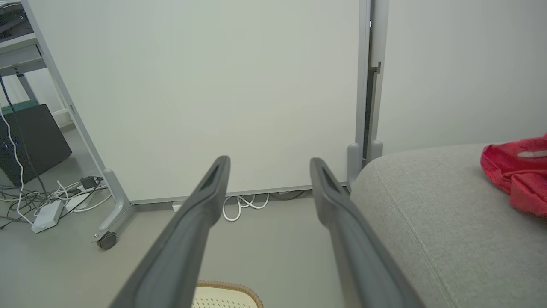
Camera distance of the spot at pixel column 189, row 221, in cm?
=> The depth is 7.1 cm.
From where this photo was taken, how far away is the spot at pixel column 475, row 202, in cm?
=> Roughly 26.9 cm from the viewpoint.
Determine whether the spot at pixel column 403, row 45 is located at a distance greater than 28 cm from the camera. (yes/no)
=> yes
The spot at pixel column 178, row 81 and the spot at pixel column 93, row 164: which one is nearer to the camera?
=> the spot at pixel column 178, row 81
